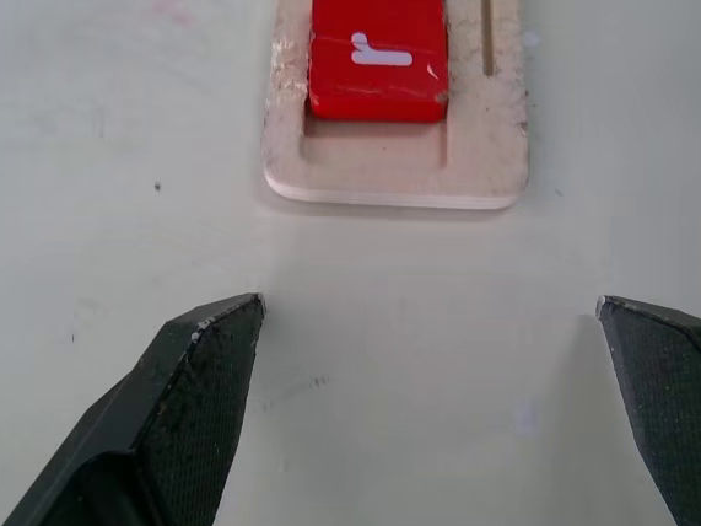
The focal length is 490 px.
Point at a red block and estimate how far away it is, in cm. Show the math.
Position in the image: (378, 63)
Endpoints: (311, 52), (447, 56)
Apparent span = √((447 − 311)² + (56 − 52)²) = 136 px
True span ≈ 3.1 cm
Distance = focal length × true span / apparent span = 490 × 3.1 / 136 = 11.2 cm
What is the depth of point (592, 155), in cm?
12.0
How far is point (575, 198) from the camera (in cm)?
11.7
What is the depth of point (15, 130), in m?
0.11
